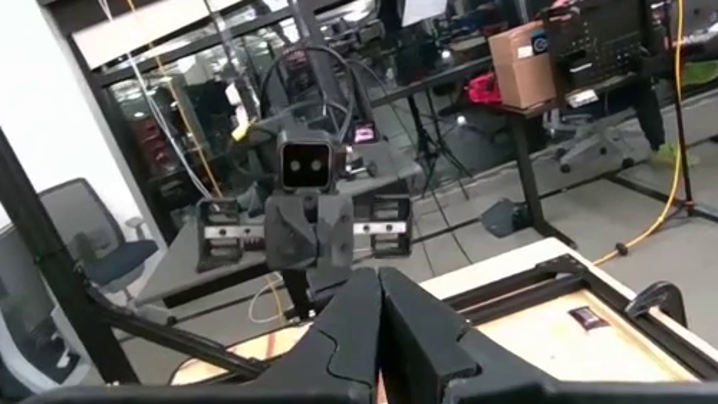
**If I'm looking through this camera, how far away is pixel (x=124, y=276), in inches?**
115.1 inches.

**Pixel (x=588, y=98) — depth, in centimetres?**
219.2 centimetres.

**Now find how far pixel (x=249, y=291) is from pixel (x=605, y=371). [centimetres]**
294.5 centimetres.

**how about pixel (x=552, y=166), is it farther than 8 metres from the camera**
No.

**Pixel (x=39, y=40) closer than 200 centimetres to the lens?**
No.

